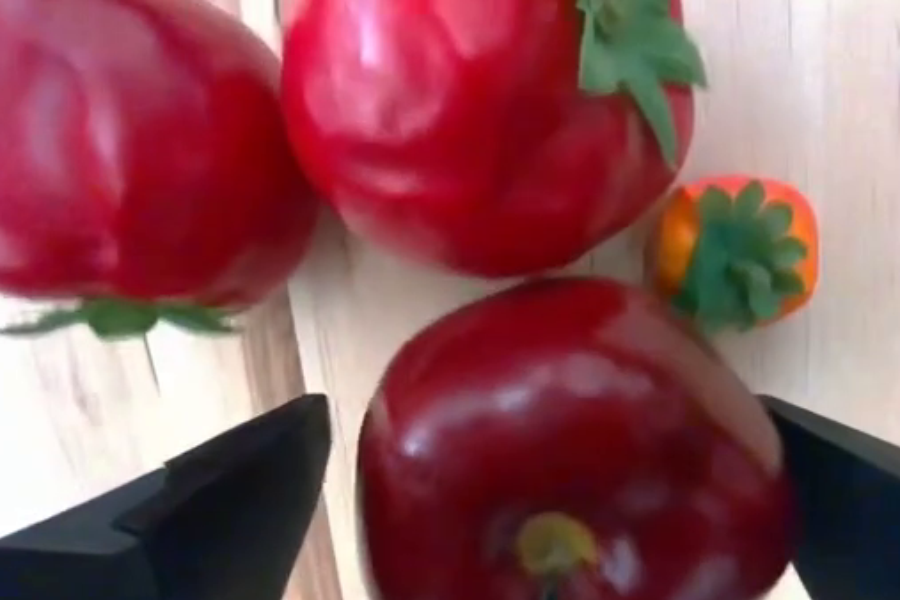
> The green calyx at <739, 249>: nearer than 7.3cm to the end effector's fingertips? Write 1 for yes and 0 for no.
1
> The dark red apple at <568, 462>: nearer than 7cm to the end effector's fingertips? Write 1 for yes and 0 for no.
1
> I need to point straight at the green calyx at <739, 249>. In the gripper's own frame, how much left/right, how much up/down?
3.8cm to the right, 3.1cm up
